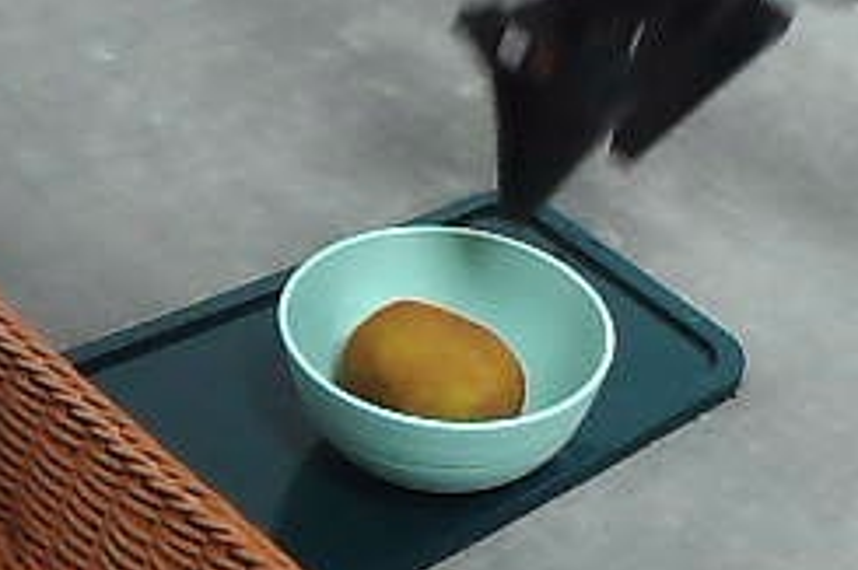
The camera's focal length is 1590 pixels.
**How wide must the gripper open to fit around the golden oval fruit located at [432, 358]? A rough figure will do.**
6cm

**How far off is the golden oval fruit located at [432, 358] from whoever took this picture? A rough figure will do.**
57cm

